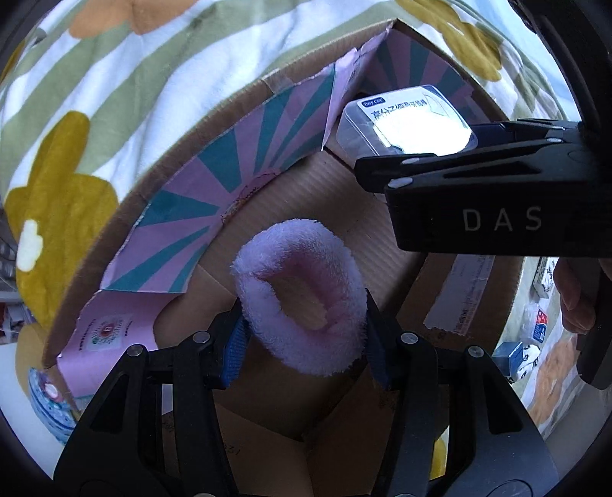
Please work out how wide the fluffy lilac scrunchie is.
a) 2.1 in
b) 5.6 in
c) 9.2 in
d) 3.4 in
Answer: a
